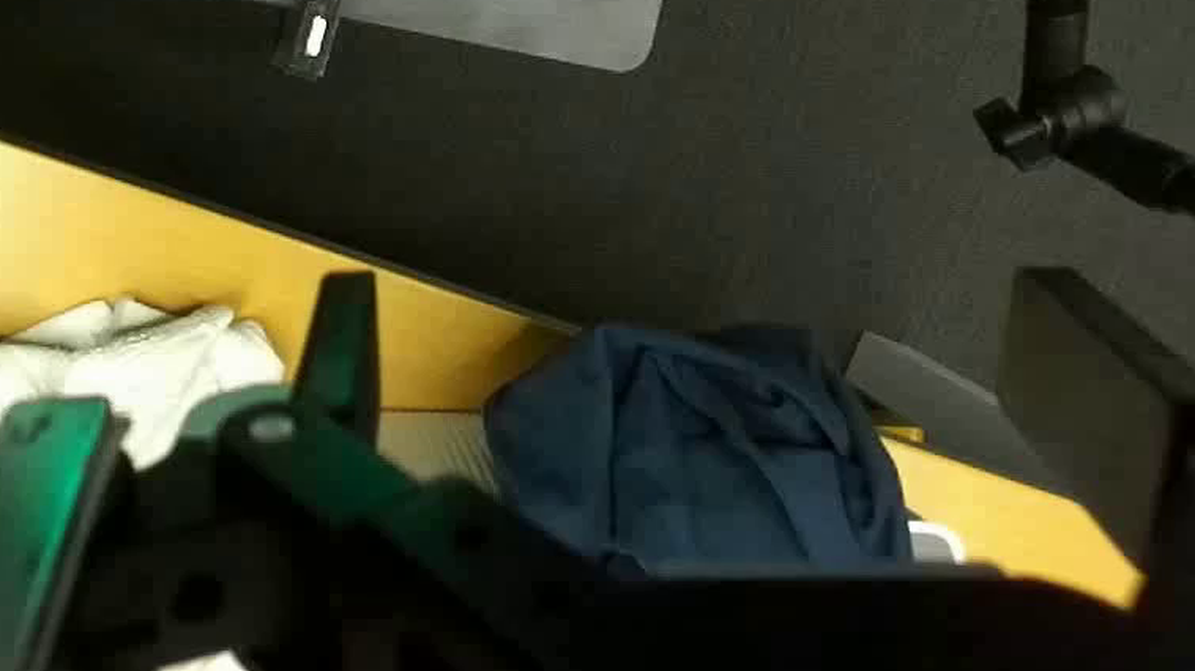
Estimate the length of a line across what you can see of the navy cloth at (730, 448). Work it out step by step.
Real size ≈ 19.1 cm
Edge pixels: (493, 453), (882, 446)
Size in the image = √((882 − 493)² + (453 − 446)²) = 389 px
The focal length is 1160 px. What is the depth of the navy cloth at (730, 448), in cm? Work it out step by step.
Depth = focal length × real size ÷ size in the image = 1160 × 19.1 ÷ 389 = 57.0 cm
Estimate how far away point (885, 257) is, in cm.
160.5
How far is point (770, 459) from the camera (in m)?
0.554
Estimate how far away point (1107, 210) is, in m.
1.659
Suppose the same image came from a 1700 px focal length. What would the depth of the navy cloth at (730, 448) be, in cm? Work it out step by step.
Depth = focal length × real size ÷ size in the image = 1700 × 19.1 ÷ 389 = 83.5 cm
